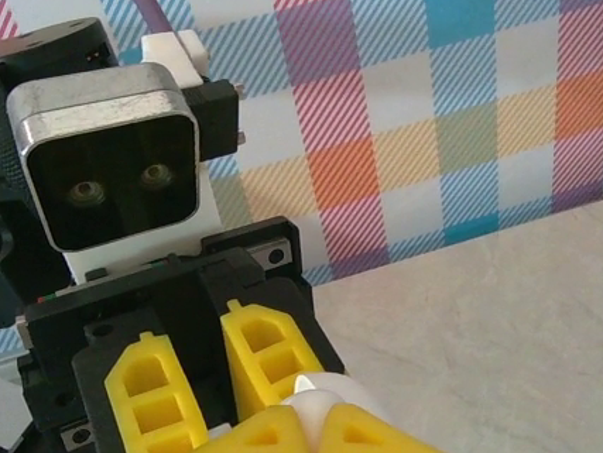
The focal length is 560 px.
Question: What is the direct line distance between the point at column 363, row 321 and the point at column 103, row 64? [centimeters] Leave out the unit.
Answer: 50.0

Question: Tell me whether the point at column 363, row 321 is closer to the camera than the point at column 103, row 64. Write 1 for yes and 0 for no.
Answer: 0

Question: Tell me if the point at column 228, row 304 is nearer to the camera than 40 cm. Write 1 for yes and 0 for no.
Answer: 1

